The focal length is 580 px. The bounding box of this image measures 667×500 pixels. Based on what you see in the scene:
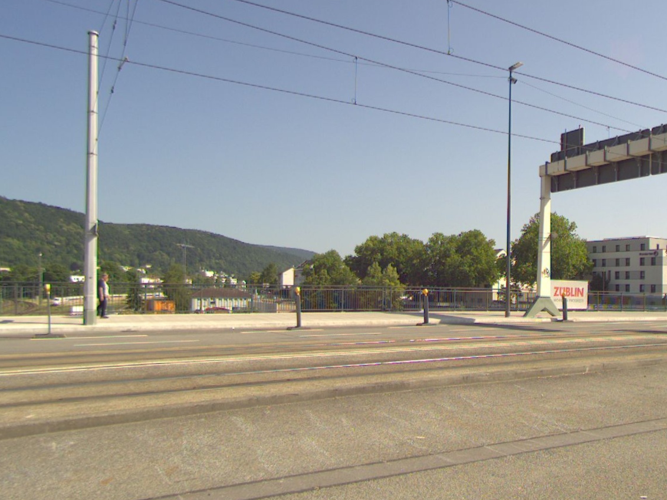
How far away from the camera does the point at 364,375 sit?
24.0 feet

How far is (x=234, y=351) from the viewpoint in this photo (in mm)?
9853

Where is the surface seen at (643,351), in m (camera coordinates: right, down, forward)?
(5.58, 1.75, 9.91)

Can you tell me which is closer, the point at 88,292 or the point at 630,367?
the point at 630,367

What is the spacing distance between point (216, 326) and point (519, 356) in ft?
40.5

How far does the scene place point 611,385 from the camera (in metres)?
7.47

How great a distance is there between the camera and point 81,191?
21.0 m

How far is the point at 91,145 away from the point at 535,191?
20829mm

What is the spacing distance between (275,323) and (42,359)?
1223cm

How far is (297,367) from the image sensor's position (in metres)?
7.99

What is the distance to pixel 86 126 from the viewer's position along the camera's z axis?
2101 centimetres

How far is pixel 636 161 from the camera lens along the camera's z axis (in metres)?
25.1

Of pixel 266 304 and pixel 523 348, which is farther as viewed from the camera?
pixel 266 304

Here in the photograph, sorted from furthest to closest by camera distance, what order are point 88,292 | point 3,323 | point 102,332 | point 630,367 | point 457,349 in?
point 88,292 > point 3,323 > point 102,332 > point 457,349 > point 630,367

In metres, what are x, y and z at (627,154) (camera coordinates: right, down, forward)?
(13.46, -4.21, 25.62)

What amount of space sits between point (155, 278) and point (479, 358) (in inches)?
784

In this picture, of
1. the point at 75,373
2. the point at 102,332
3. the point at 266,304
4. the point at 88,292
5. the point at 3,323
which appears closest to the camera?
the point at 75,373

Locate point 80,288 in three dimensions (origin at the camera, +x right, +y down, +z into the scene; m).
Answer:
(-10.27, 1.57, 24.84)

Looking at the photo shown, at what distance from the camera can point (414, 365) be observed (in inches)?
322

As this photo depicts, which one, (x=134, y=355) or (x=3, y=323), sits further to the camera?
(x=3, y=323)

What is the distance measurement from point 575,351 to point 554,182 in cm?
2166

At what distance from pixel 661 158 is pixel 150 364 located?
2354cm

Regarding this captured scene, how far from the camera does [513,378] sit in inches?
311
